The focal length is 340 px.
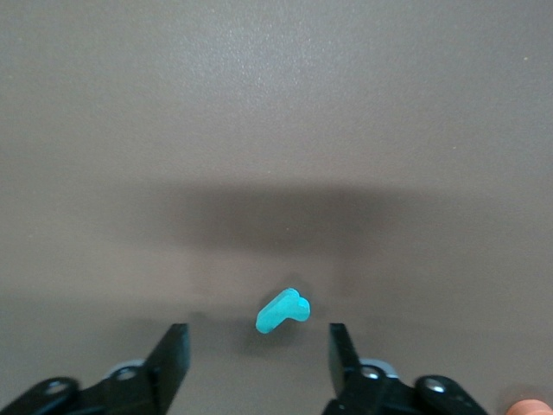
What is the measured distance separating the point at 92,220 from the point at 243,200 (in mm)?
73

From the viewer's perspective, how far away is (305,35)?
0.140m

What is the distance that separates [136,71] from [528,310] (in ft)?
0.722

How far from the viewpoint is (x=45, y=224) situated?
0.160 metres

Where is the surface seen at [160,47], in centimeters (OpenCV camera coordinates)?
(-5.1, -7.0, 14.2)

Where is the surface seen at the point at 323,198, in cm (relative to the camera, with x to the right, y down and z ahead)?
(2.1, -0.6, 15.6)

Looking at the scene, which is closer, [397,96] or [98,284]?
[397,96]

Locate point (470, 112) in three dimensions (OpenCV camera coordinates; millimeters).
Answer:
(85, -43, 147)

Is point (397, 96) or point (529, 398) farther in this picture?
point (529, 398)

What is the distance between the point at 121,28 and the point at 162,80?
0.086 ft

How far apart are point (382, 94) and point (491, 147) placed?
5.6cm

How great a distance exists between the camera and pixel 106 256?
163 millimetres

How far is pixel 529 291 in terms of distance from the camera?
16.6 centimetres

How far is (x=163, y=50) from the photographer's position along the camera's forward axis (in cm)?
14.2

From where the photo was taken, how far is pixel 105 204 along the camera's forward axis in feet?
0.517

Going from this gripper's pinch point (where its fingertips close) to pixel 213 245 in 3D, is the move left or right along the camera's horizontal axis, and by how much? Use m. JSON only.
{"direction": "left", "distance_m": 0.021}

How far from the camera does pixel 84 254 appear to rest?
0.535 ft

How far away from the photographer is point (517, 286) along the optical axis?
165mm

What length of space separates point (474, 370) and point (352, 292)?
3.20 inches

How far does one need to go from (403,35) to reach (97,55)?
0.131m

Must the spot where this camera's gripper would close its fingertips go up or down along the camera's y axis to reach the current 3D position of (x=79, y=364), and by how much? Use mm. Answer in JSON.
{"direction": "down", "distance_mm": 19}

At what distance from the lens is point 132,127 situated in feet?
0.490

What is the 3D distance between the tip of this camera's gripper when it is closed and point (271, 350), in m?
0.016

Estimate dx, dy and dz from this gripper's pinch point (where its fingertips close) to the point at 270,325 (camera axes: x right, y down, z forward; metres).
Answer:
(0.006, -0.006, -0.001)

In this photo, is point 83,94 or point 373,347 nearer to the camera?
point 83,94
